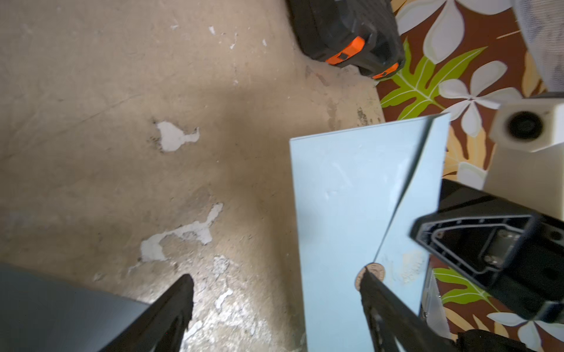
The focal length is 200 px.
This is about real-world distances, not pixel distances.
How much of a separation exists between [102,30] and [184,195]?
0.11 meters

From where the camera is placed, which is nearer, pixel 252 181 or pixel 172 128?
pixel 172 128

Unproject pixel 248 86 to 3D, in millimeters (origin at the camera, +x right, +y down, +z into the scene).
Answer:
(-33, -85, 208)

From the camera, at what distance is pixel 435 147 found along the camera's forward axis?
131 mm

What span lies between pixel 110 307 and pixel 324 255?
0.415ft

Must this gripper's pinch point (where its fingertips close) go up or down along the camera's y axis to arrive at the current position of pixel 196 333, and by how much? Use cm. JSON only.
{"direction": "down", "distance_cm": 5.2}

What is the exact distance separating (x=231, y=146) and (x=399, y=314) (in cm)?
15.6

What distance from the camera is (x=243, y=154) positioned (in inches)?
7.40

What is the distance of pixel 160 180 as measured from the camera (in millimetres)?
135

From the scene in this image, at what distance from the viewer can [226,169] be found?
172mm

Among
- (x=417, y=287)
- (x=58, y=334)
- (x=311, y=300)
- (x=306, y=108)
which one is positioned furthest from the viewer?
(x=306, y=108)

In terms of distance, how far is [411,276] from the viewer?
0.537ft

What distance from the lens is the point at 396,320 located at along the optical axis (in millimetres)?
69

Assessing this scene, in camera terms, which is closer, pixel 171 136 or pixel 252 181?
pixel 171 136

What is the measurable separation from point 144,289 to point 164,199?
0.05 m

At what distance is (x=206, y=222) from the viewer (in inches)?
5.97

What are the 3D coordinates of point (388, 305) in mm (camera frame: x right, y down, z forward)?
(40, 46, 73)

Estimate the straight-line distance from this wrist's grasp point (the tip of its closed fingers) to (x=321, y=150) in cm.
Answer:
6.9

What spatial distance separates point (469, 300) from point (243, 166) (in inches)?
29.59

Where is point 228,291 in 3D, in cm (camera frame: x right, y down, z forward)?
(-4.0, 8.7, 15.4)

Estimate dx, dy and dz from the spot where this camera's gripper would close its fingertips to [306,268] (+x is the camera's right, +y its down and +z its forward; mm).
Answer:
(18, 11, 39)

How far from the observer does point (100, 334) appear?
4.05 inches

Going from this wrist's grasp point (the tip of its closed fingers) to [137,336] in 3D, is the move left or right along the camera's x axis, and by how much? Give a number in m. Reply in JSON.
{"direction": "left", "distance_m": 0.044}

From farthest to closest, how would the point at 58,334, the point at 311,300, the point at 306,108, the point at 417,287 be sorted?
the point at 306,108
the point at 417,287
the point at 311,300
the point at 58,334

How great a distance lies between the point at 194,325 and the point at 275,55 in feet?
0.88

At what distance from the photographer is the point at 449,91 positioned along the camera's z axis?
1.630 feet

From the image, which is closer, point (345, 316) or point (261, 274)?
point (345, 316)
